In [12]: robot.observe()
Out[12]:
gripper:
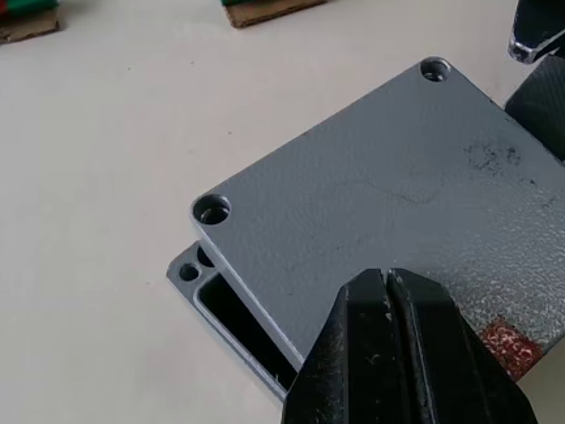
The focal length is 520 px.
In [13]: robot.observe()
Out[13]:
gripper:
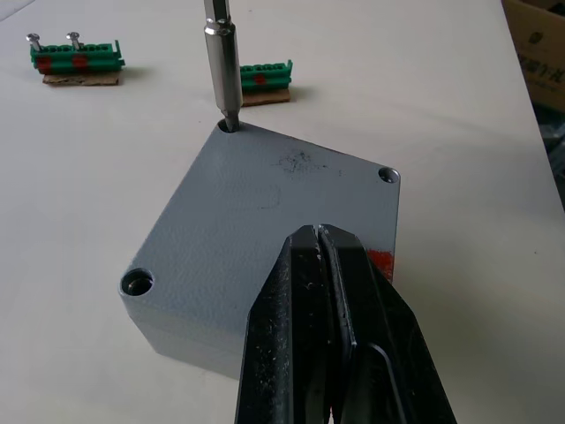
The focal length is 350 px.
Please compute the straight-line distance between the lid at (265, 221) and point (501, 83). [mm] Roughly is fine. 289 millimetres
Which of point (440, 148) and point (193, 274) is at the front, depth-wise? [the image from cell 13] Point (193, 274)
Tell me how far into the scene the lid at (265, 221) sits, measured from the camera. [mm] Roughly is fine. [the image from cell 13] 108 millimetres
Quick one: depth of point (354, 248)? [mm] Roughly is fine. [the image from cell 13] 84 millimetres
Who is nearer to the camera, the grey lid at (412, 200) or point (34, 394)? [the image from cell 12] The grey lid at (412, 200)
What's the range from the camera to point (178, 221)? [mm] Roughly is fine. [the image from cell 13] 105 millimetres
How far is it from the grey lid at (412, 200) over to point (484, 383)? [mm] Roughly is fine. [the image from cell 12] 57 millimetres
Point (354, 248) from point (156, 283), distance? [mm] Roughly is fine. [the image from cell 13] 53 millimetres
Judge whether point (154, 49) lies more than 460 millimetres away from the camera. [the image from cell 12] No
